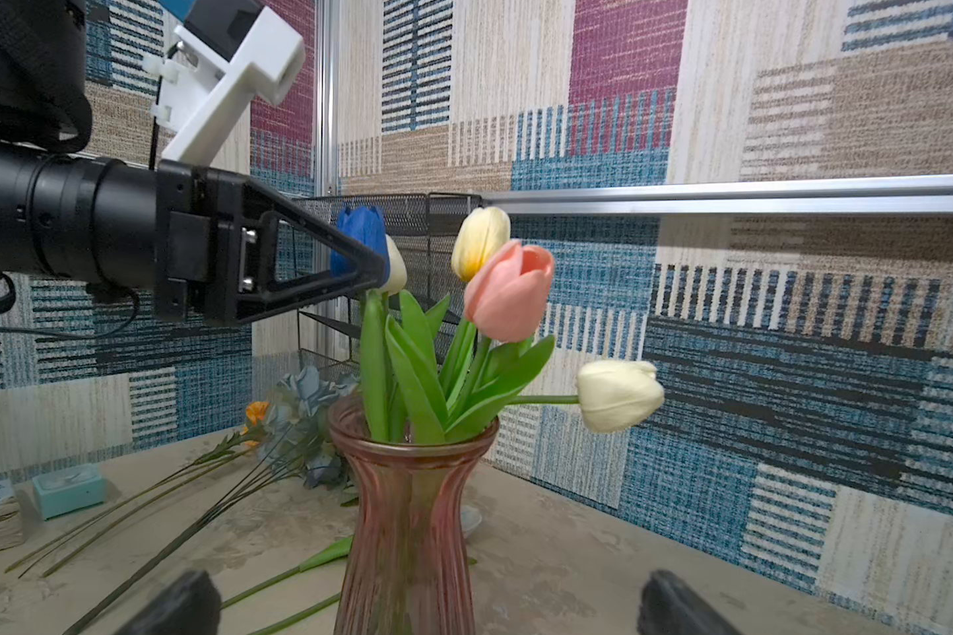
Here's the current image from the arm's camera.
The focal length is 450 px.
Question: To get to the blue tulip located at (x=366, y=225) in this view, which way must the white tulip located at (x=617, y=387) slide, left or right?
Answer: left

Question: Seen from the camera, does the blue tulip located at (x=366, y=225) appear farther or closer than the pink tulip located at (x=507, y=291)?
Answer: farther

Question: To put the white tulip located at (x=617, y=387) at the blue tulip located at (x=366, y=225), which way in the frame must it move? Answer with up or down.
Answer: up

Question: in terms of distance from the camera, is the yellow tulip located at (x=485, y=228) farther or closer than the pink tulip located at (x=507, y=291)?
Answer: farther

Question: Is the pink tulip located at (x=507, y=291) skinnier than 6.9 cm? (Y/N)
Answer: Y

